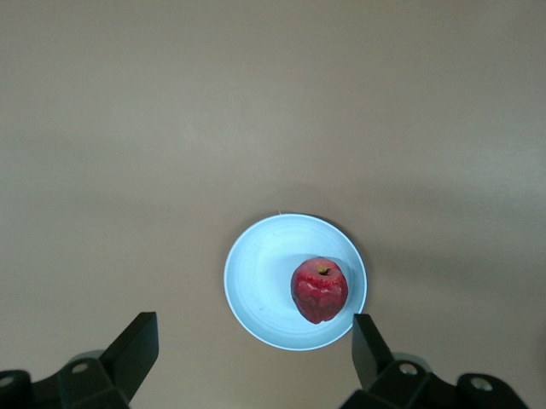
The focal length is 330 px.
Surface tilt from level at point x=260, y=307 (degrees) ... 12
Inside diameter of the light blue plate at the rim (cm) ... 18.7
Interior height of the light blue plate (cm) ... 1.7
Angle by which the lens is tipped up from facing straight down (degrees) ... 11
